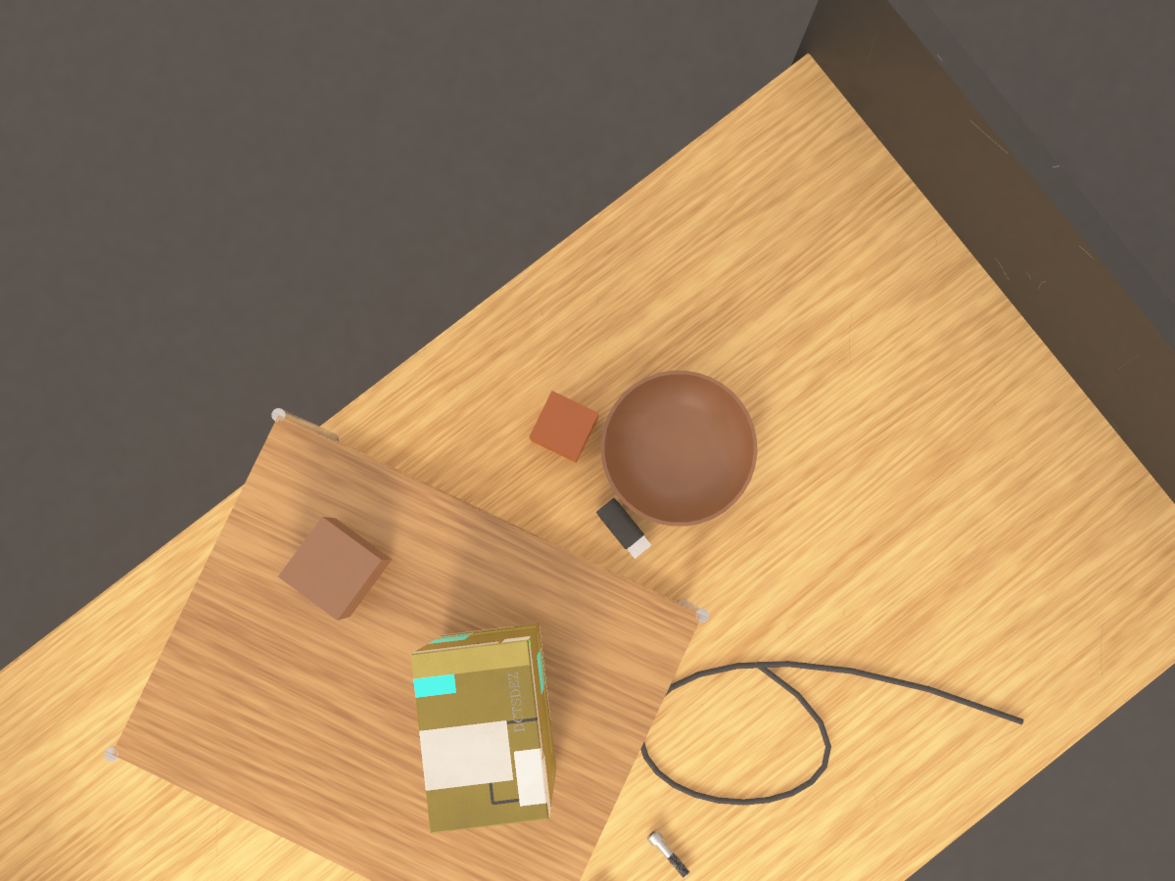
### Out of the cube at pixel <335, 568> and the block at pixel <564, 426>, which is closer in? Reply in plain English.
Looks like the cube.

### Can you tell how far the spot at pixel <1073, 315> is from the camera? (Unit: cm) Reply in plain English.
Looks like 101.7 cm.

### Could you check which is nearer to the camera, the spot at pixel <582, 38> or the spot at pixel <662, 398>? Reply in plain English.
The spot at pixel <662, 398> is closest.

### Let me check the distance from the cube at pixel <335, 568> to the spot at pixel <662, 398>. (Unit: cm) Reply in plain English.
Roughly 34.2 cm.

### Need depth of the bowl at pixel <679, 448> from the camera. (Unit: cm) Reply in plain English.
I'd say 109.1 cm.

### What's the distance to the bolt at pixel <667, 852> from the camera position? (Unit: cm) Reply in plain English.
Maybe 105.9 cm.

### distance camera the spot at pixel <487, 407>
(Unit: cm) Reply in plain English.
Approximately 109.7 cm.

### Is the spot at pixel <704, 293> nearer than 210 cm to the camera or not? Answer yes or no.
yes

